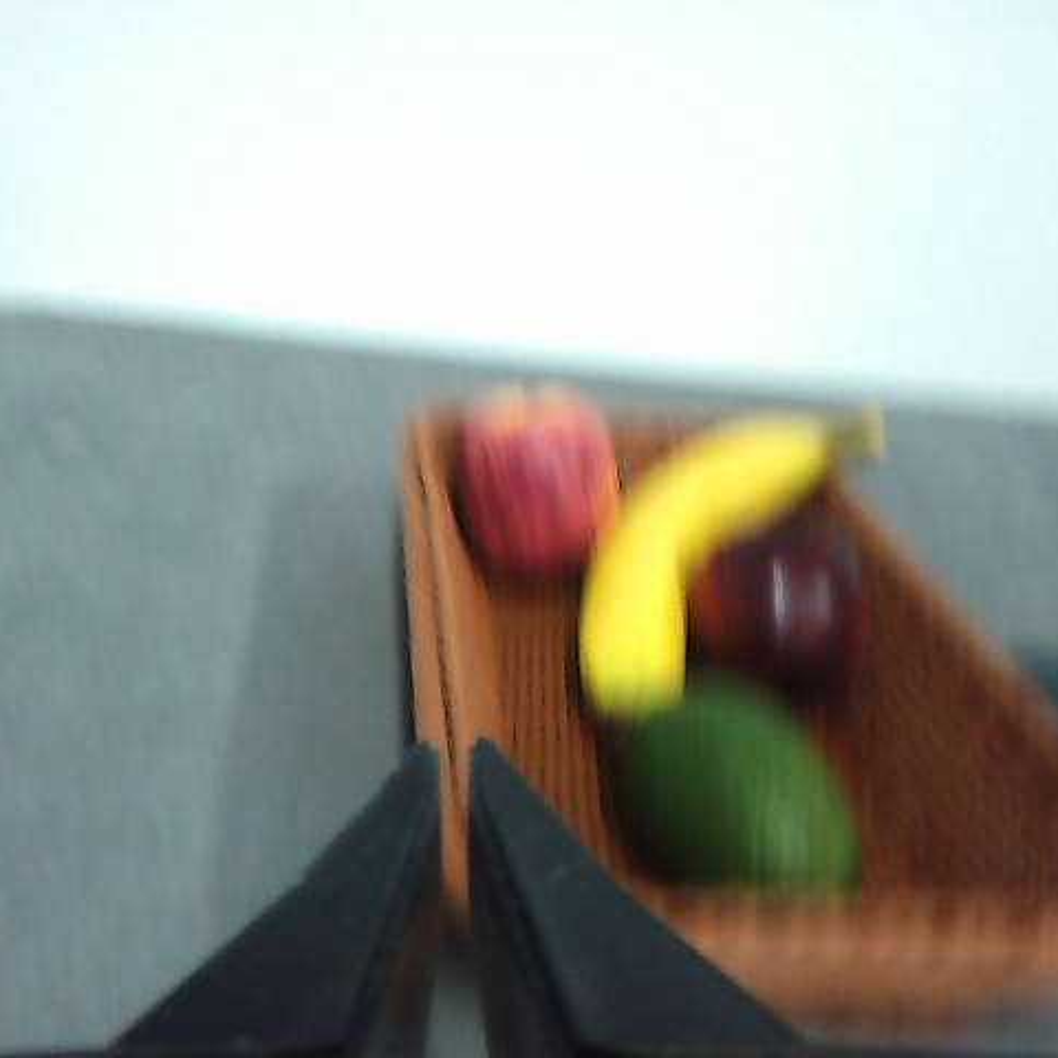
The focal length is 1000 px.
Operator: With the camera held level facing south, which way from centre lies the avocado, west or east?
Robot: West.
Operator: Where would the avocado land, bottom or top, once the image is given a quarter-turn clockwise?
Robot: Bottom.
